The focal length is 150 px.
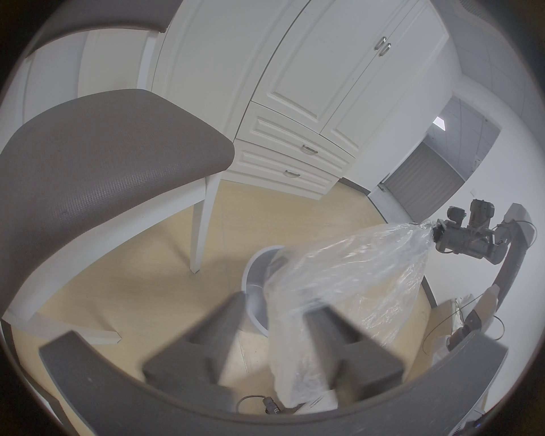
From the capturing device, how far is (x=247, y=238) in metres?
0.637

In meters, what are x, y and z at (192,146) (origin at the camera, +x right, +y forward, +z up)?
(-0.084, 0.133, 0.076)

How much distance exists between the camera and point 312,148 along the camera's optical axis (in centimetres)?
76.1

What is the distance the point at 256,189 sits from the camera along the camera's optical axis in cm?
89.0

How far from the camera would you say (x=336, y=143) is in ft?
2.518

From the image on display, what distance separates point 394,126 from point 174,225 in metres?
2.330

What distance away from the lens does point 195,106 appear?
45.9 centimetres

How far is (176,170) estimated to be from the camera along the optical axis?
0.372 ft

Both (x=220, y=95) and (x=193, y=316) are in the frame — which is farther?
(x=220, y=95)

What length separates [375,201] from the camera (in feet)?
7.932

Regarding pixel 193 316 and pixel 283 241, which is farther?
pixel 283 241

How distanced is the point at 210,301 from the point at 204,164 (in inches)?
17.12

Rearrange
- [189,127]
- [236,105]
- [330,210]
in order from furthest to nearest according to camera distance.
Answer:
[330,210] → [236,105] → [189,127]

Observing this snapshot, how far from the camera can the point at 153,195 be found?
105mm

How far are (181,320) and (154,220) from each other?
0.366 m

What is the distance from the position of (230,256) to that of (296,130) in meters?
0.656

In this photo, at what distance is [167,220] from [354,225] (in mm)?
1390

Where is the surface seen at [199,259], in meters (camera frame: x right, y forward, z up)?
(-0.208, 0.388, -0.117)

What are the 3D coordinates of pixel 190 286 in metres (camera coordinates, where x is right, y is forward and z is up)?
(-0.259, 0.407, -0.213)

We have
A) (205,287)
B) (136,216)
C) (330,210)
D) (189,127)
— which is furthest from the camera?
(330,210)

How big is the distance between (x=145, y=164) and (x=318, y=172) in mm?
964

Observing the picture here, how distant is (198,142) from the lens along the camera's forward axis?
0.143 m

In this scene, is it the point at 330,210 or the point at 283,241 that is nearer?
the point at 283,241
